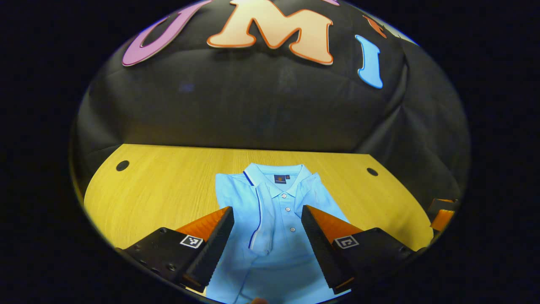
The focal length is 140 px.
Input: Seen from the camera, which is farther off, the surface at (x=368, y=180) or the surface at (x=162, y=112)?
Output: surface at (x=368, y=180)
Input: what is distance between the surface at (x=206, y=109) and the surface at (x=368, y=180)
[cm] Roughly is fine. Just the number.
Output: 49
Input: From the surface at (x=199, y=224), how far is the surface at (x=216, y=218) in cm? Roughly is fine. Just the number.
Output: 2
Input: What is the depth value of the surface at (x=206, y=109) in cm? Roughly is fine. Just the number.
Output: 29
Input: the surface at (x=216, y=218) vs the surface at (x=197, y=234), which is further away
Output: surface at (x=216, y=218)
Input: The surface at (x=346, y=97) is how far from the camera in cm? Roughly is fine. Just the number.
Output: 33
Input: how far apart the surface at (x=197, y=234) and the surface at (x=346, y=97)
[cm] Roughly is fine. Just the number.
Output: 47
